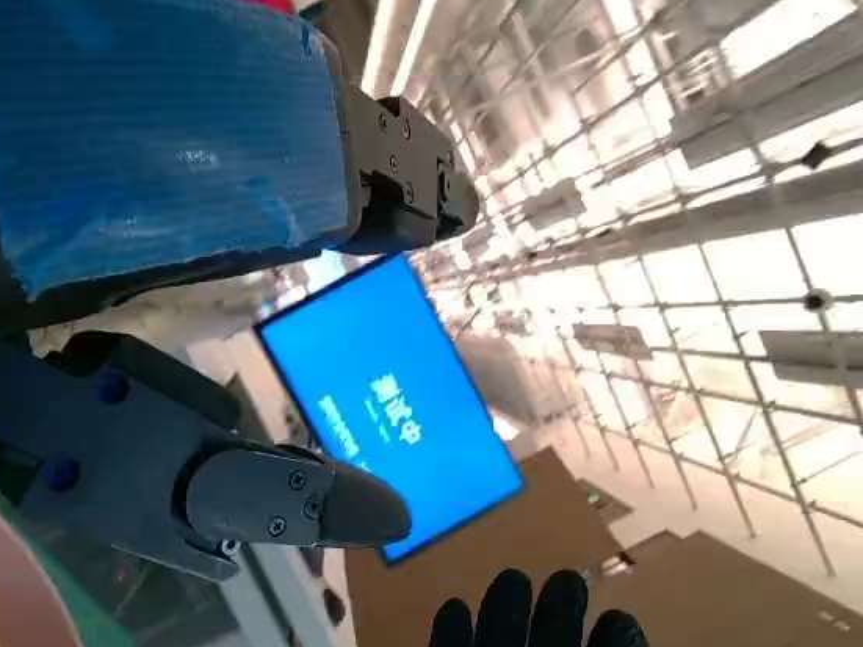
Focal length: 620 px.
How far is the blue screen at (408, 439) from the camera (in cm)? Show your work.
Real size ~ 53.8 cm
Edges: (327, 287), (456, 529)
Size in the image = sqrt((456 - 327)**2 + (529 - 287)**2) = 274 px
Depth = focal length * real size / size in the image = 620 * 53.8 / 274 = 121.7 cm
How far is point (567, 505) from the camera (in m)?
3.498
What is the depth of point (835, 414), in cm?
327.7
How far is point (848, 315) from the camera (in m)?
2.934
